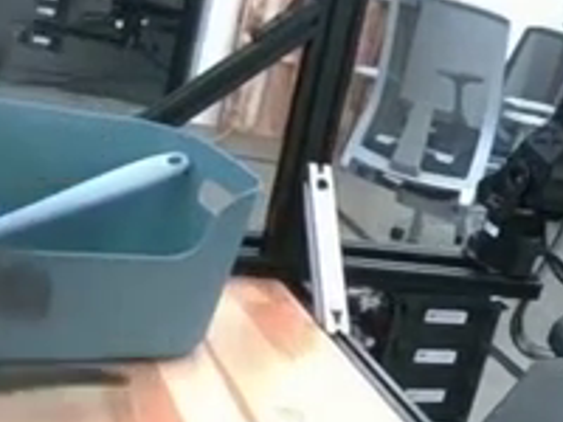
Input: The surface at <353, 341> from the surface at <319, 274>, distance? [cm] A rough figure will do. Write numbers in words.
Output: seven centimetres
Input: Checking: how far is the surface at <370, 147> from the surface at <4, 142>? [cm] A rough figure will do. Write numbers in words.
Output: two hundred seventy-one centimetres
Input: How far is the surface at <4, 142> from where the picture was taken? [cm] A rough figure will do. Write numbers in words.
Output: sixty-eight centimetres
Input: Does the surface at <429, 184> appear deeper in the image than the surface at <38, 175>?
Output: yes
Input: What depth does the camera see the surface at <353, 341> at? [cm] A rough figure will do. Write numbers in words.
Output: seventy centimetres
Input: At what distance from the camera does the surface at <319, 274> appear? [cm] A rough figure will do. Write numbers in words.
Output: seventy-five centimetres
